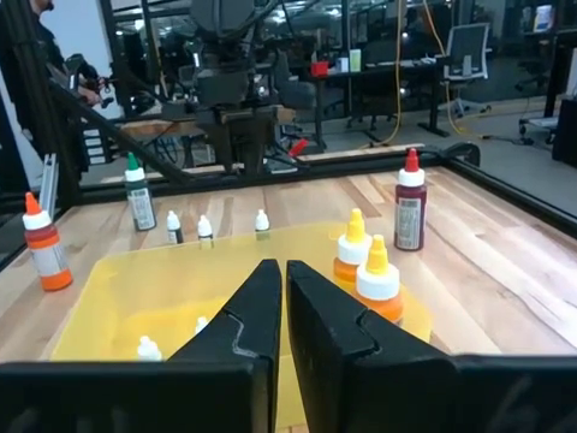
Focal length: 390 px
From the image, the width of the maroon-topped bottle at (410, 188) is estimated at 3 centimetres.
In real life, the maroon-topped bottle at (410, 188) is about 12 centimetres long.
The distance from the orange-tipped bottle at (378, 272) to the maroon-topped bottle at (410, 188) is 23 centimetres.
